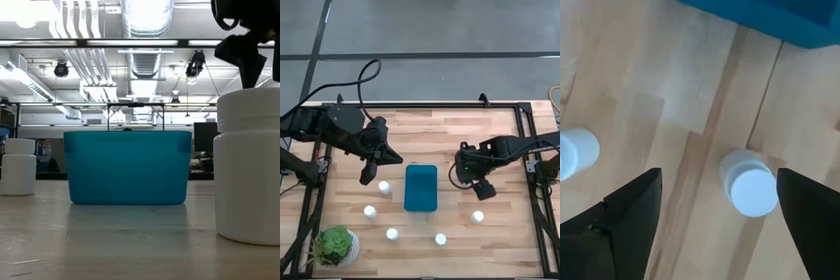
Gripper-frame vertical error to the pill bottle @ [749, 184]? I need it in millimetres.

I'd say 39 millimeters down.

Tell me how much farther the gripper must advance to line up with the pill bottle @ [749, 184]. I need it in millimetres.

About 64 millimeters along the axis.

The pill bottle @ [749, 184] is on the left or the right of the end effector?

From what I can see, right.

